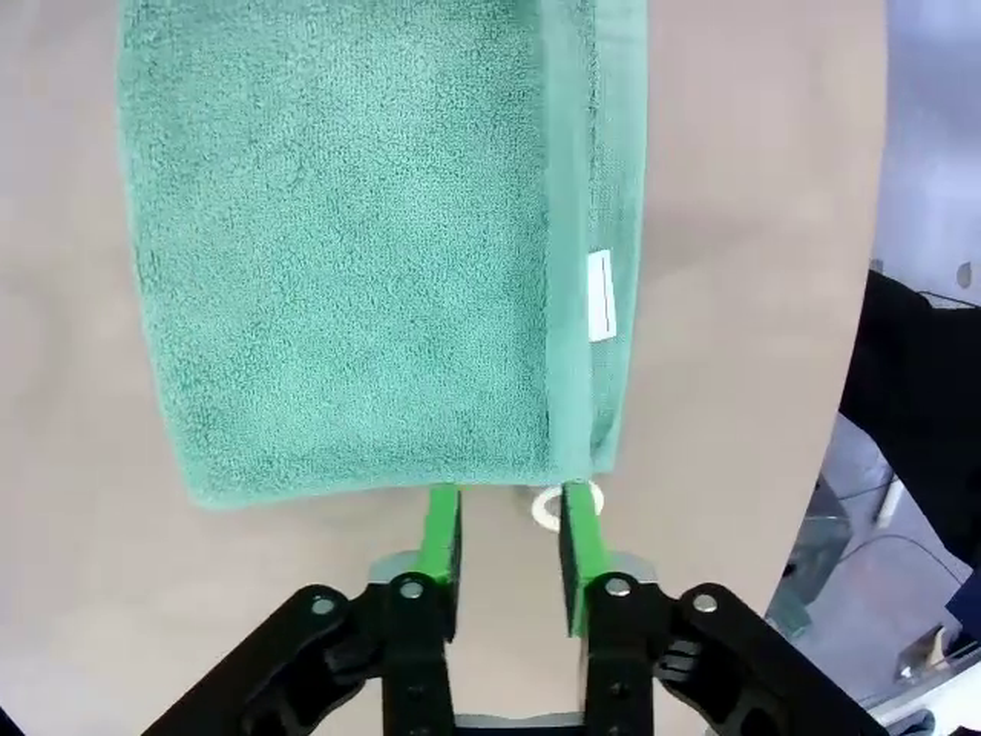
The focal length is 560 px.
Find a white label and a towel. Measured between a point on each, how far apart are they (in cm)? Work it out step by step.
White label: pixel (601, 296), depth ≈ 19.1 cm
Towel: pixel (354, 261), depth ≈ 17.8 cm
Gap in the image plane ≈ 8.5 cm
Depth gap = 19.1 − 17.8 = 1.3 cm
Total distance = √(gap in the image plane² + depth gap²) = √(8.5² + 1.3²) = 8.6 cm
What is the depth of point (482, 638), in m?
0.254
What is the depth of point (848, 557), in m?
1.562
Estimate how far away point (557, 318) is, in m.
0.192
